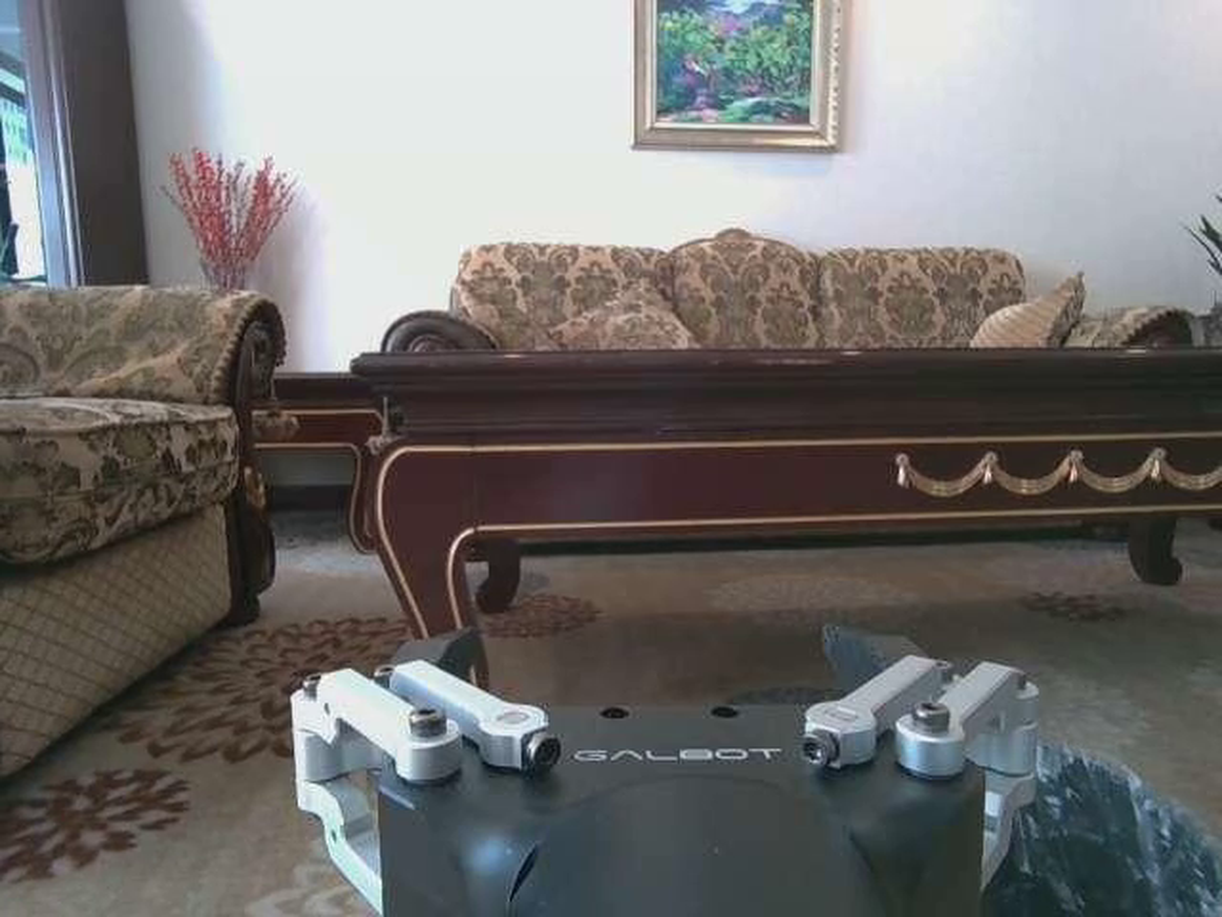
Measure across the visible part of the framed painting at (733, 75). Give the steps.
Actual span ≈ 77.4 cm
Opposite edges: (636, 75), (839, 75)
Apparent span = 839 − 636 = 203 px
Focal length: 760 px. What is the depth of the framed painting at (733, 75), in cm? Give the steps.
Depth = focal length × actual span / apparent span = 760 × 77.4 / 203 = 289.8 cm
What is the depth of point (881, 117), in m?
2.901
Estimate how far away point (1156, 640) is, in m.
1.343
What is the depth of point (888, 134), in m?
2.910
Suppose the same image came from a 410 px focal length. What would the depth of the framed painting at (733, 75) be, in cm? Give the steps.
Depth = focal length × actual span / apparent span = 410 × 77.4 / 203 = 156.3 cm
